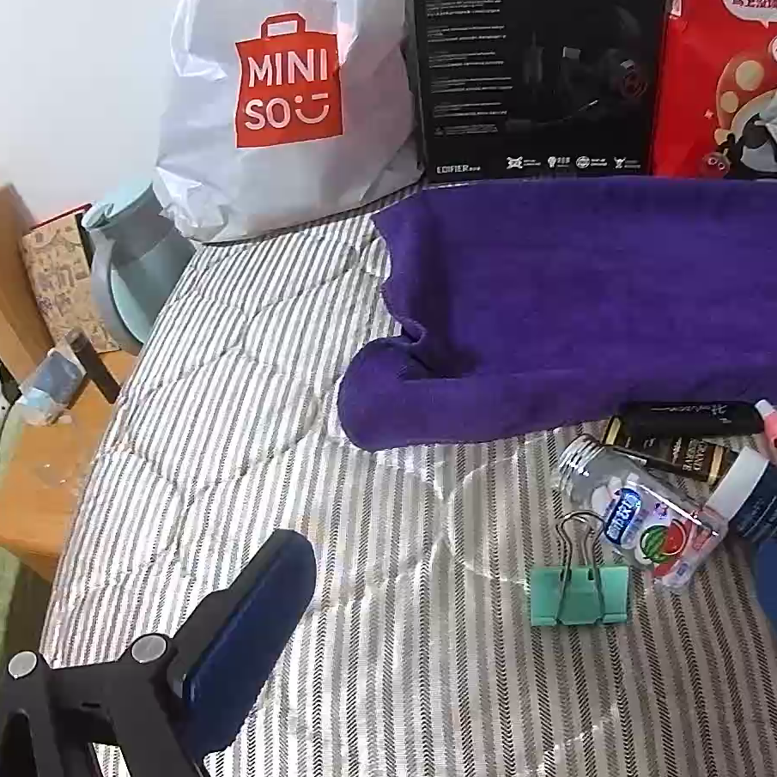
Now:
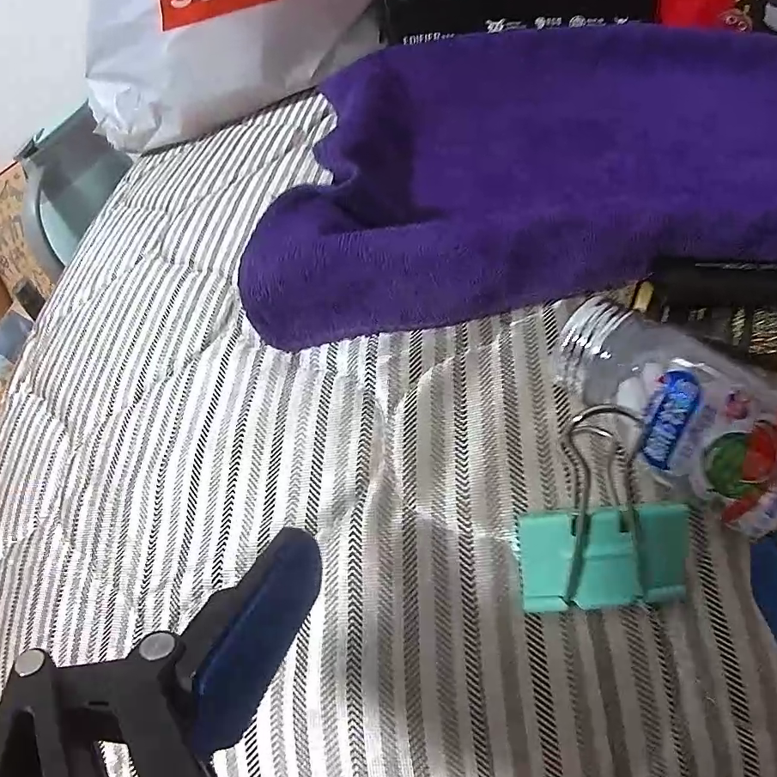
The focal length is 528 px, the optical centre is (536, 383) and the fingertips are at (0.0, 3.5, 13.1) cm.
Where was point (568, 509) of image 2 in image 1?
[558, 566]
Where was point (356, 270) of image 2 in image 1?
[424, 408]
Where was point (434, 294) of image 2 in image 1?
[476, 425]
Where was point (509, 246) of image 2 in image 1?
[528, 400]
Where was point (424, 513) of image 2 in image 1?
[469, 566]
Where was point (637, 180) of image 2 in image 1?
[623, 332]
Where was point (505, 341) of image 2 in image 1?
[521, 455]
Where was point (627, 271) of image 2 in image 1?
[604, 411]
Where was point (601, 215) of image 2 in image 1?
[592, 377]
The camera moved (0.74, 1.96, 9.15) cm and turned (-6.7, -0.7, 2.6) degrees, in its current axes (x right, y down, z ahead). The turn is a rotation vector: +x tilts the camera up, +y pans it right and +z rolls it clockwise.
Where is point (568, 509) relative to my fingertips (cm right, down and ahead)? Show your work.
In image 1: (558, 566)
Lens distortion: too large to triangulate
Depth by eye ≈ 14.0 cm
Right of the camera = (x − centre x) × depth ÷ focal length = (568 − 536) × 14.0 ÷ 528 = 0.8 cm
Down from the camera = (y − centre y) × depth ÷ focal length = (509 − 383) × 14.0 ÷ 528 = 3.3 cm
From the fingertips = (right, down, depth) − fingertips = (0.8, 3.3, 14.0) − (0.0, 3.5, 13.1) = (0.8, -0.2, 0.9) cm
Between the fingers? maybe
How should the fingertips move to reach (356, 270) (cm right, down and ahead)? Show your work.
In image 1: (424, 408)
Lens distortion: too large to triangulate
Depth by eye ≈ 15.6 cm
Right of the camera ≈ -5.6 cm
Down from the camera ≈ -3.5 cm
From the fingertips = (right, down, depth) − fingertips = (-5.6, -3.5, 15.6) − (0.0, 3.5, 13.1) = (-5.6, -7.0, 2.5) cm
Between the fingers? no
